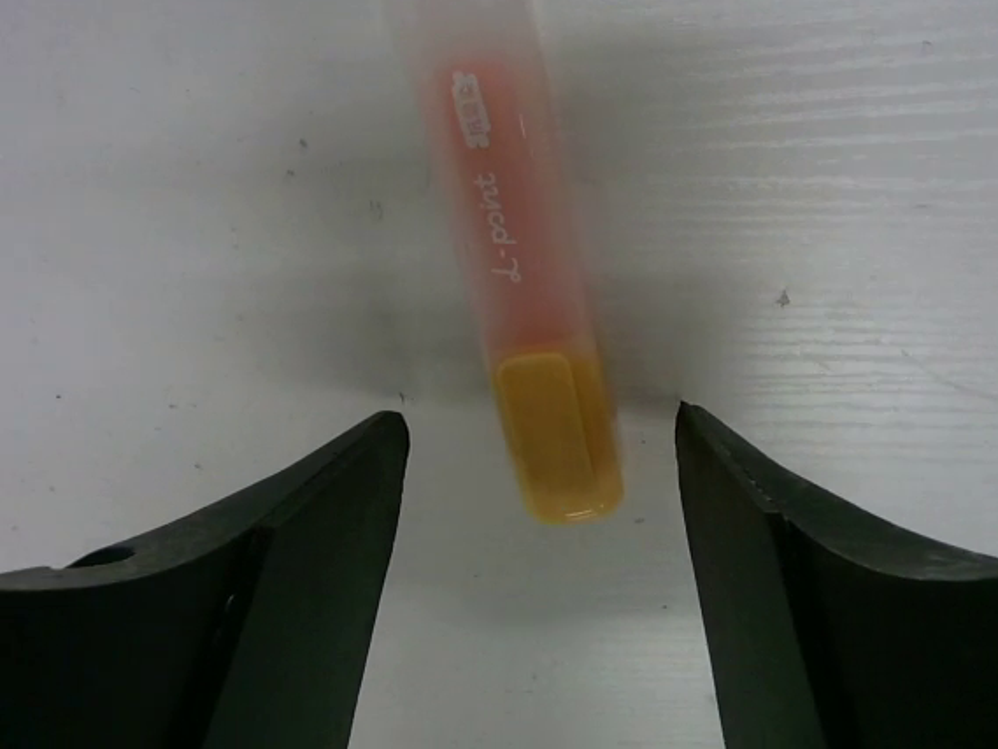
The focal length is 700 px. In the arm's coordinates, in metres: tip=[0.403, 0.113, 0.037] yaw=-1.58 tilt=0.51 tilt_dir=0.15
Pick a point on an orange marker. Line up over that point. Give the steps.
Orange marker: pixel (458, 4)
Spot straight below the gripper: (540, 422)
Offset right in the picture ≈ -0.012 m
Offset up in the picture ≈ 0.082 m
Picture right, in the arm's axes = (cos(yaw), sin(yaw)) = (cos(-1.58), sin(-1.58)) = (-0.009, -1.000)
Picture up, in the arm's axes = (-sin(yaw), cos(yaw)) = (1.000, -0.009)
Move = offset right * picture right + offset up * picture up = -0.012 * (-0.009, -1.000) + 0.082 * (1.000, -0.009) = (0.082, 0.011) m
Target = tip + move = (0.403, 0.113) + (0.082, 0.011) = (0.485, 0.124) m
Distance to move = sqrt(0.082^2 + 0.011^2) = 0.083 m
Lined up before the move (within 0.02 m)? 0.083 >= 0.02, so no
